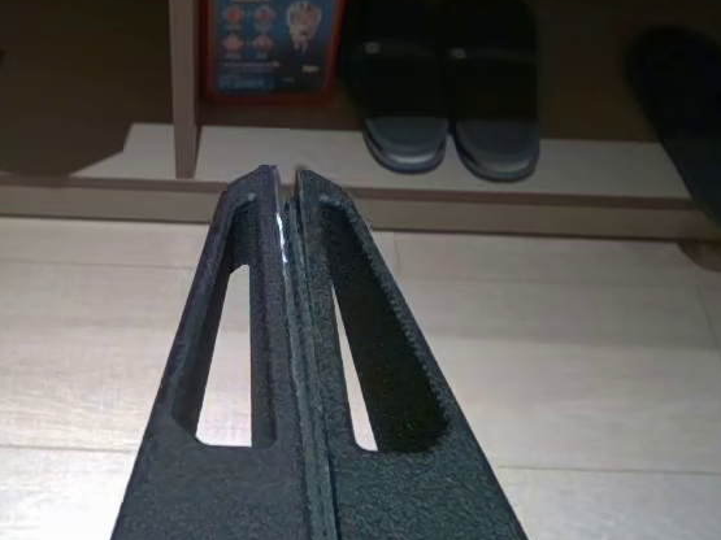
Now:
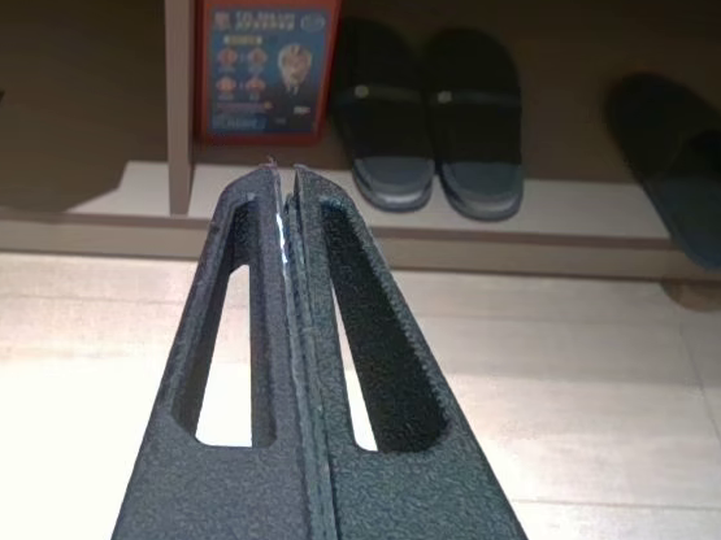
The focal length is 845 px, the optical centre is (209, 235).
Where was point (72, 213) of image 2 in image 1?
[76, 177]
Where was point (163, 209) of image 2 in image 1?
[169, 172]
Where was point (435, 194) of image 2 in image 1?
[449, 154]
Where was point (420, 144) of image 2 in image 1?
[433, 103]
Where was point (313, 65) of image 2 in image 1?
[323, 22]
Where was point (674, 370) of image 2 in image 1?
[692, 333]
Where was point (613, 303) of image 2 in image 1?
[630, 264]
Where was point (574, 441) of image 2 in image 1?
[589, 407]
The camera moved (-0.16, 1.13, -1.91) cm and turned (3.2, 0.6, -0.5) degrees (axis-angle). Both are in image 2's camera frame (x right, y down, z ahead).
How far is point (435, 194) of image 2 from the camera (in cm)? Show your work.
Same point in image 1: (449, 154)
Lens distortion: small
With the camera's turn undone = (449, 154) rotated by (-3.2, -0.6, 0.5) degrees = (439, 204)
Parallax in y = 204 - 194 = 10 px
Pixels from centre = 204 - 235 = -31 px
Depth = (focal length × move down - pixels from centre × move ahead) / parallax = (845 × 1.13 - (-31) × (-1.91)) / 10 = (954.85 - 59.21) / 10 = 895.64 / 10 = 89.6 cm
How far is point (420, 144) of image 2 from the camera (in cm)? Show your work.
Same point in image 1: (433, 103)
Lens distortion: small
With the camera's turn undone = (433, 103) rotated by (-3.2, -0.6, 0.5) degrees = (423, 153)
Parallax in y = 153 - 144 = 9 px, too small to triangulate
Estimated depth ≈ 89.1 cm
